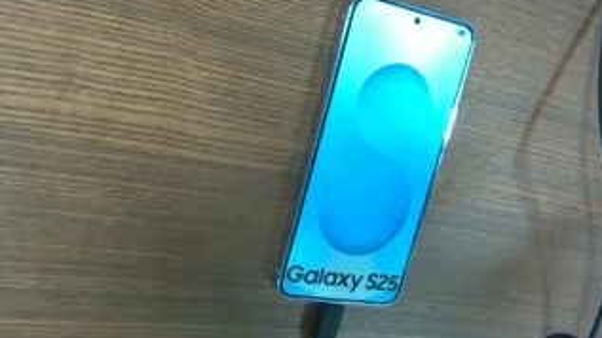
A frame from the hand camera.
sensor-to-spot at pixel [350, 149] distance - 28.9 cm
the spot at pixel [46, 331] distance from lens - 25.6 cm
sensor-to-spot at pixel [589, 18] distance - 34.3 cm
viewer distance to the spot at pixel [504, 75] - 32.7 cm
